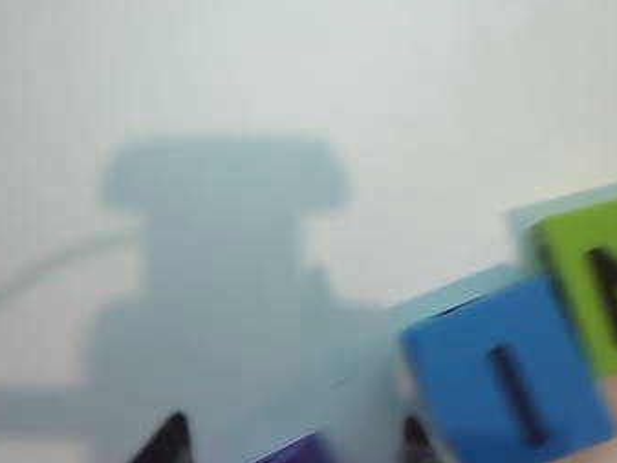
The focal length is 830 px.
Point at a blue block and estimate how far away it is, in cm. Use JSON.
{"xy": [515, 405], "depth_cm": 24.9}
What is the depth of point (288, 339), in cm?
30.9
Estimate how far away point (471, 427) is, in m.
0.249
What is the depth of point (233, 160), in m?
0.323
